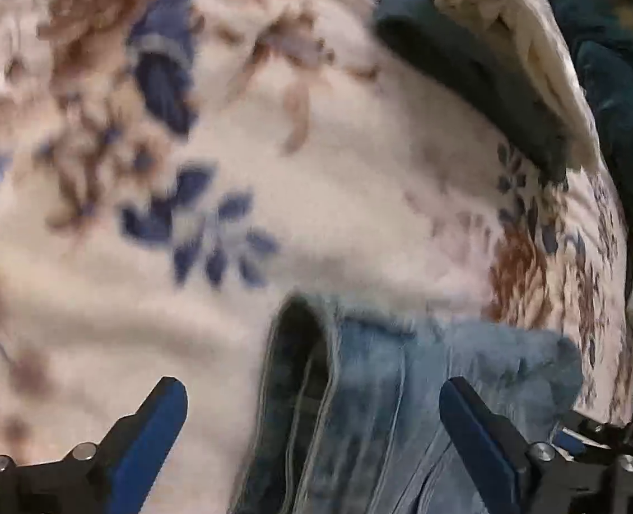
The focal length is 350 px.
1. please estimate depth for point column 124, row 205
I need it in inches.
5.3 in
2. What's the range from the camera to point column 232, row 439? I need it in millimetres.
144 mm
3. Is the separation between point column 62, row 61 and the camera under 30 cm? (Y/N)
Y
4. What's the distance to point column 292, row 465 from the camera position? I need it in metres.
0.147 m
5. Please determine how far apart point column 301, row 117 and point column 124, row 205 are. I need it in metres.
0.108 m
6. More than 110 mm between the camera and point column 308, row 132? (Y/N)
Y
